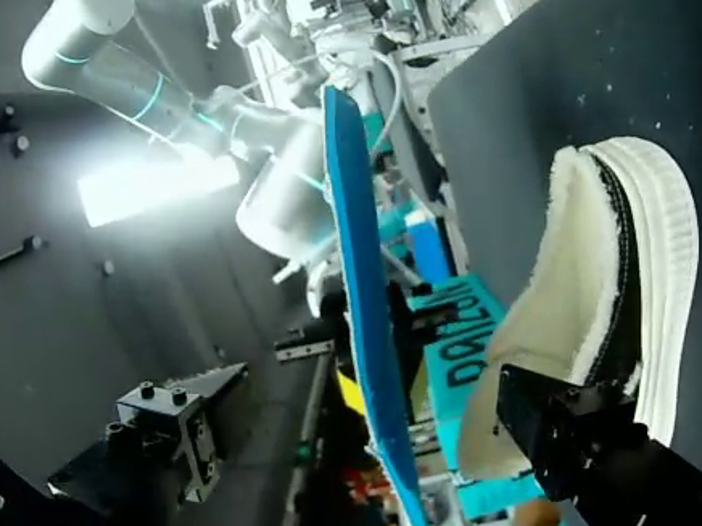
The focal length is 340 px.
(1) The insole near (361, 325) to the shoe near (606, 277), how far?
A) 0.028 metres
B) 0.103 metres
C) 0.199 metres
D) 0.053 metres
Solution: B)
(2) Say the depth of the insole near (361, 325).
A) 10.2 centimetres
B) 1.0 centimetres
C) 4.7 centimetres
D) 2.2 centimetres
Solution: A)
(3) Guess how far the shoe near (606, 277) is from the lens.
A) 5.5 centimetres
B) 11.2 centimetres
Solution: B)
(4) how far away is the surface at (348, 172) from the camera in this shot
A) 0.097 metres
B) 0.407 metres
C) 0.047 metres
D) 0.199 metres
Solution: A)
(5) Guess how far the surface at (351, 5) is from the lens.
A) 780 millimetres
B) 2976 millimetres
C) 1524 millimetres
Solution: B)
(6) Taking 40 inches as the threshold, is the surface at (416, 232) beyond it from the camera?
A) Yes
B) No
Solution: A)
